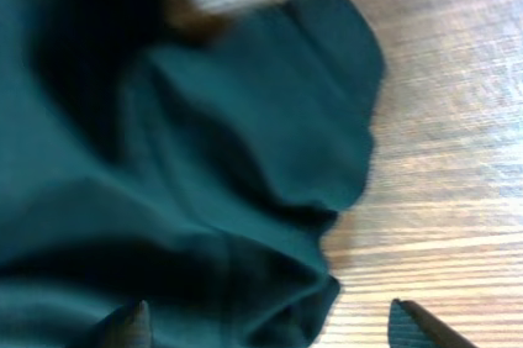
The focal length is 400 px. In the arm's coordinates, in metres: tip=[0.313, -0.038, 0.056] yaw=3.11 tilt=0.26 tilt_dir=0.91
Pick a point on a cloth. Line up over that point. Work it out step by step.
Cloth: at (127, 165)
Spot straight below the gripper: (306, 167)
Error right in the image: about -0.068 m
Error up in the image: about -0.005 m
Image right, in the arm's axes = (cos(yaw), sin(yaw)) = (cos(3.11), sin(3.11)) = (-1.000, 0.032)
Image up, in the arm's axes = (-sin(yaw), cos(yaw)) = (-0.032, -1.000)
Move = error right * image right + error up * image up = -0.068 * (-1.000, 0.032) + (-0.005) * (-0.032, -1.000) = (0.068, 0.003) m
Goal = tip + move = (0.313, -0.038) + (0.068, 0.003) = (0.381, -0.035) m
Distance to move = sqrt(0.068^2 + 0.003^2) = 0.068 m
Lined up before the move (within 0.02 m)? 0.068 >= 0.02, so no
